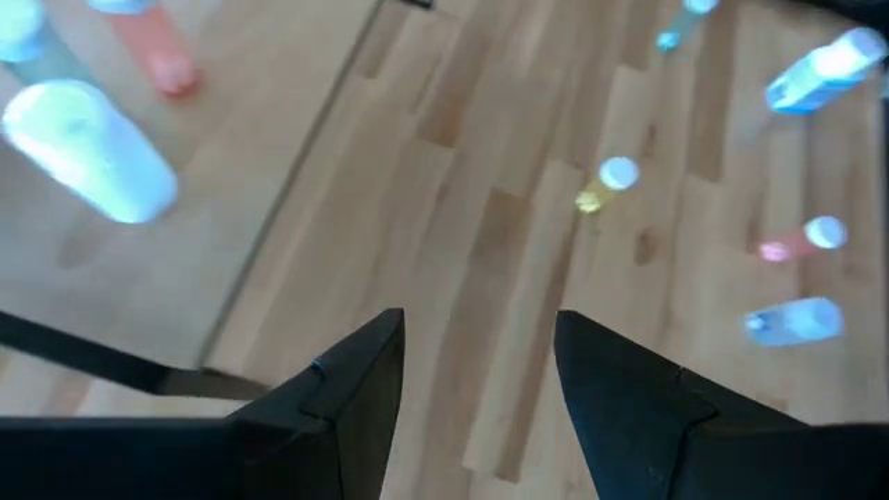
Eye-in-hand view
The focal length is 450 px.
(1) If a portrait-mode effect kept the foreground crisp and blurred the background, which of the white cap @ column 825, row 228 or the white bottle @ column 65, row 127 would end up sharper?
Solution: the white bottle
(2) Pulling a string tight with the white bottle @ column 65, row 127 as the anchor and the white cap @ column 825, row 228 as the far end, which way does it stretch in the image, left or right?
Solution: right
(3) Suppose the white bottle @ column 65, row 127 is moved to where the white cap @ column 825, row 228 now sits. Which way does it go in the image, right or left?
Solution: right
